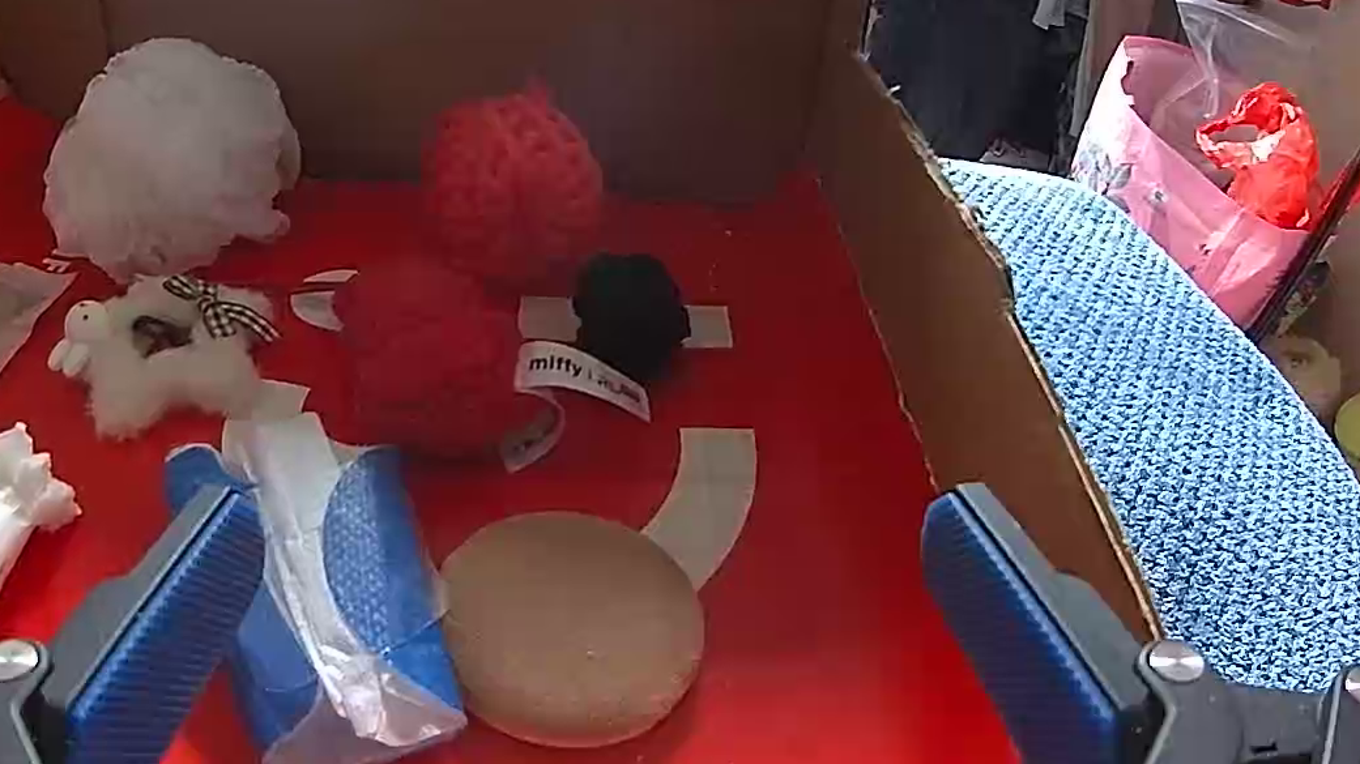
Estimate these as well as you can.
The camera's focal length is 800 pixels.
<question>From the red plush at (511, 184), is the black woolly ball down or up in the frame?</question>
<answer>Down</answer>
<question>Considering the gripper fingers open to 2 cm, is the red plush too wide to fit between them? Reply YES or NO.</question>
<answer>YES</answer>
